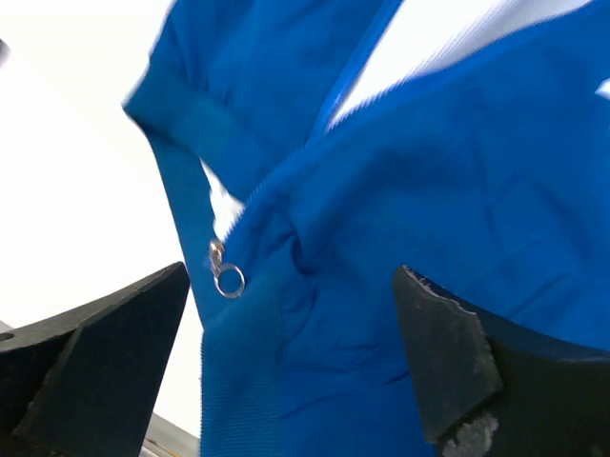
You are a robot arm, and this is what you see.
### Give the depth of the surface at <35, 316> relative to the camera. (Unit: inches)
13.6 inches

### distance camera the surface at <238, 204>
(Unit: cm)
25.7 centimeters

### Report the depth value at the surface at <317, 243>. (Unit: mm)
220 millimeters

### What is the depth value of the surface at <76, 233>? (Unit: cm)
34.5 centimeters

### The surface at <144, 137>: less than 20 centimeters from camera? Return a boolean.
false

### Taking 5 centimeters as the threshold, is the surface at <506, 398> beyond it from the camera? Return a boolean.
true

